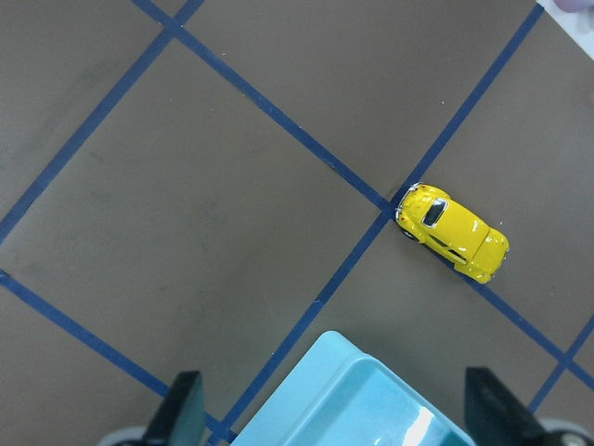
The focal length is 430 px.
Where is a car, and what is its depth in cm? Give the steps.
Position in the image: (430, 217)
Edge pixels: (402, 198), (500, 265)
Apparent span = √((500 - 402)² + (265 - 198)²) = 119 px
True span ≈ 10.4 cm
Depth = focal length · true span / apparent span = 430 · 10.4 / 119 = 37.6 cm
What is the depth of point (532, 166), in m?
0.402
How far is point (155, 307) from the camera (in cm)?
35.8
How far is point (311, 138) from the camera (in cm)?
36.9
